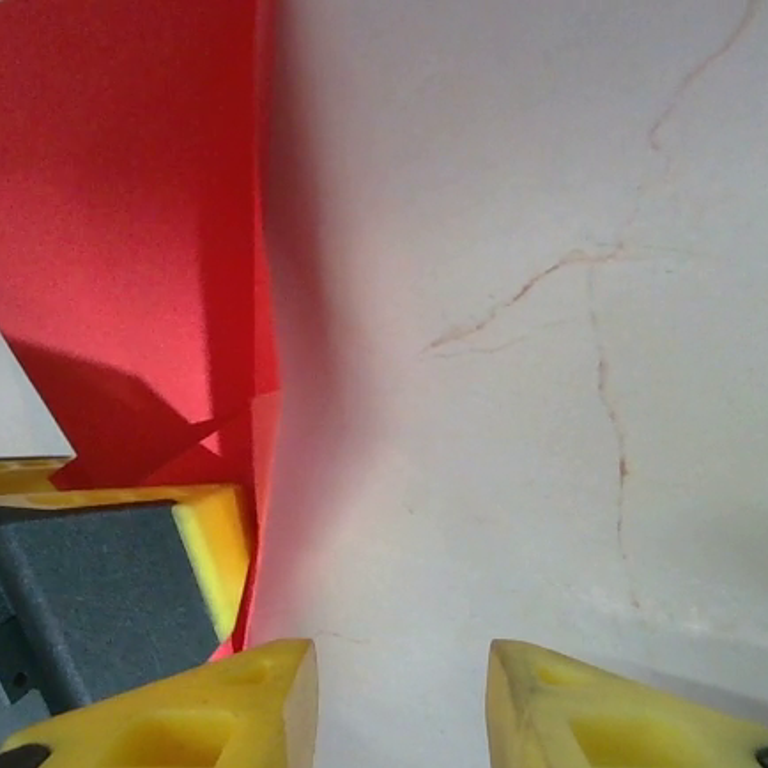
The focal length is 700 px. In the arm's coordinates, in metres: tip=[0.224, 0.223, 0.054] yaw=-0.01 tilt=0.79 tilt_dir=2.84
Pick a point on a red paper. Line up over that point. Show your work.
Red paper: pixel (75, 140)
Going straight down, the gripper lands at: (574, 567)
Offset right in the image ~ -0.109 m
Offset up in the image ~ 0.079 m
Image right, in the arm's axes = (cos(yaw), sin(yaw)) = (cos(-0.01), sin(-0.01)) = (1.000, -0.010)
Image up, in the arm's axes = (-sin(yaw), cos(yaw)) = (0.010, 1.000)
Move = offset right * image right + offset up * image up = -0.109 * (1.000, -0.010) + 0.079 * (0.010, 1.000) = (-0.108, 0.080) m
New position = tip + move = (0.224, 0.223) + (-0.108, 0.080) = (0.116, 0.303) m
Distance to move = sqrt((-0.108)**2 + 0.080**2) = 0.134 m
Lined up before moving (within 0.02 m)? 0.134 >= 0.02, so no
